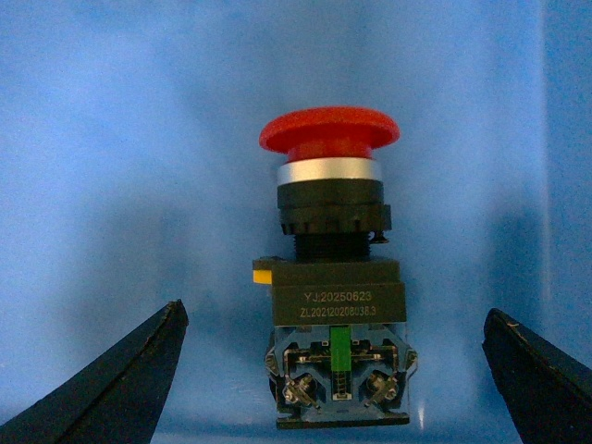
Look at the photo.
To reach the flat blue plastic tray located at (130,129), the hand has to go left.
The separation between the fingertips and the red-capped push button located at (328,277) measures 0.6in.
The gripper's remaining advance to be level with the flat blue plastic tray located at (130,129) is 1.7in.
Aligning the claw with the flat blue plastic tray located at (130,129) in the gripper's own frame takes 2.5in left and 1.4in up.
